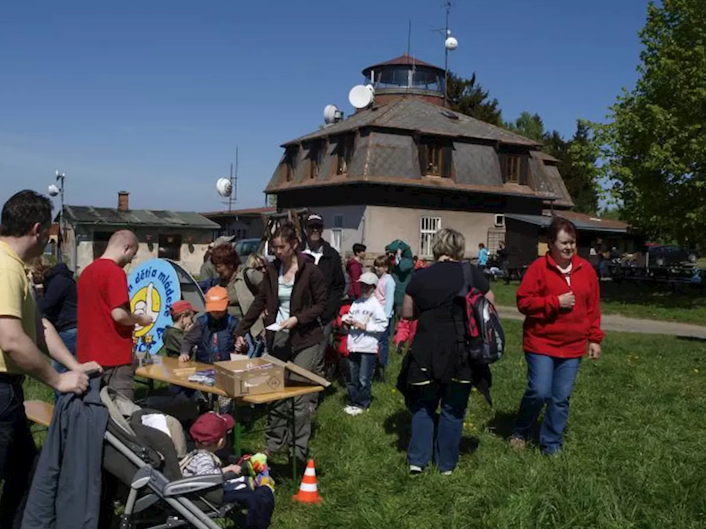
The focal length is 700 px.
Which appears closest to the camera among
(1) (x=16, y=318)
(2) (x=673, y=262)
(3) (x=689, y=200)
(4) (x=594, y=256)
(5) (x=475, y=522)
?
(1) (x=16, y=318)

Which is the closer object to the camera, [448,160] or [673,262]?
[448,160]

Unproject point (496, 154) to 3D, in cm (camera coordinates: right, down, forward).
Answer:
(730, -560, 3580)

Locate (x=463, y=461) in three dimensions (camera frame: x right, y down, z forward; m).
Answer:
(0.98, 1.75, 6.26)

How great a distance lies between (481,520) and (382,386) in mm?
4485

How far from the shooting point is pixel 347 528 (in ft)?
16.2

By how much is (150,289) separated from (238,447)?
144 inches

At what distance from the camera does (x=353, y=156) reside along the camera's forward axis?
33506mm

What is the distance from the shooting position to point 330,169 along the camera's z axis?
115ft

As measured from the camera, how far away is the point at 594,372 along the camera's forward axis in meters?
9.98

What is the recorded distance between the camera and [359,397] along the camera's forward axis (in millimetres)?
8230

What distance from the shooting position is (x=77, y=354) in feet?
19.7

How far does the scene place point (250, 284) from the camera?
7.82 m

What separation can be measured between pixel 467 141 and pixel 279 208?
480 inches

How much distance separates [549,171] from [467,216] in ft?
27.5

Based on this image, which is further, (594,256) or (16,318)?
(594,256)

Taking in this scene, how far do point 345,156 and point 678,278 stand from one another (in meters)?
16.3

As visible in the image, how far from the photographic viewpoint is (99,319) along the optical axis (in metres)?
5.84

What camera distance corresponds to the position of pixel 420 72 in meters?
41.6

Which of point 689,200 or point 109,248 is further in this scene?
point 689,200

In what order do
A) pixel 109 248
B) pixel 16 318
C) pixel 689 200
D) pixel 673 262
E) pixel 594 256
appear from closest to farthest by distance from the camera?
pixel 16 318 < pixel 109 248 < pixel 689 200 < pixel 594 256 < pixel 673 262

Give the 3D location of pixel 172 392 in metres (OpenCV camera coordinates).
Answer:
(-2.04, 1.45, 7.86)

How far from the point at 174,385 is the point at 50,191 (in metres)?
33.3
